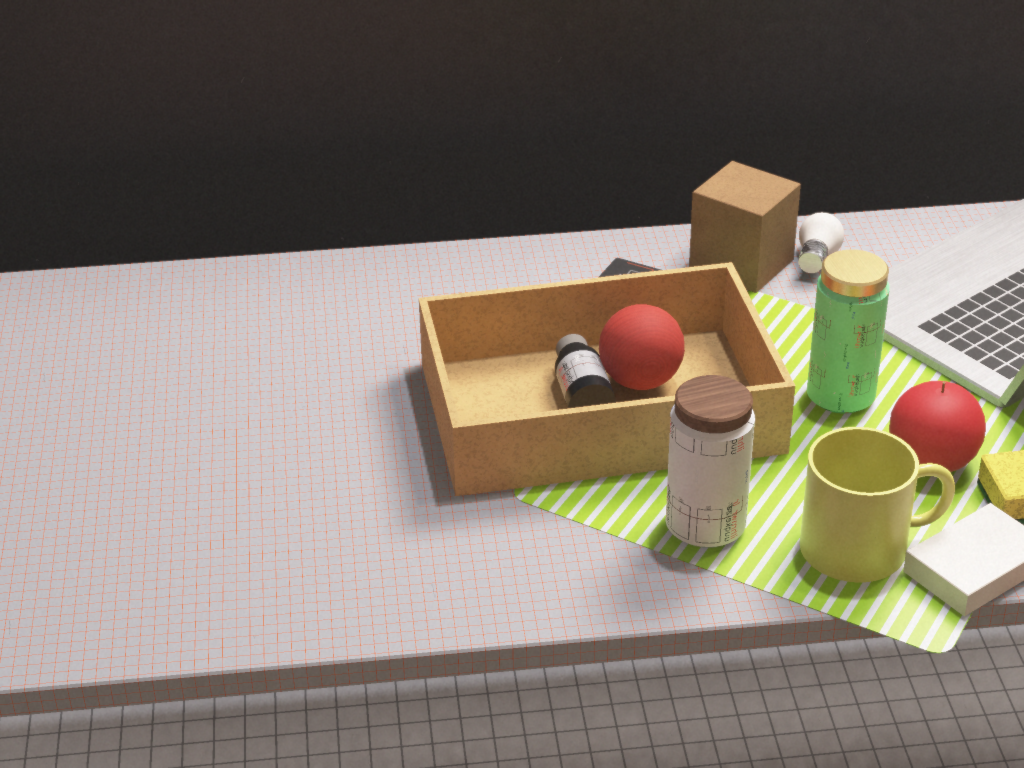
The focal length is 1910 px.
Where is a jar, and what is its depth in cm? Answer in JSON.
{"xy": [848, 331], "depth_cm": 167.9}
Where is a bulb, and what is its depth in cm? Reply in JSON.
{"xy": [819, 240], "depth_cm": 191.4}
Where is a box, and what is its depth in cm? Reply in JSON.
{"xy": [970, 559], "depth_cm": 154.4}
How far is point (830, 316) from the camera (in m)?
1.680
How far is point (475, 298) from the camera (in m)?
1.769
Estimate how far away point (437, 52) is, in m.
2.062
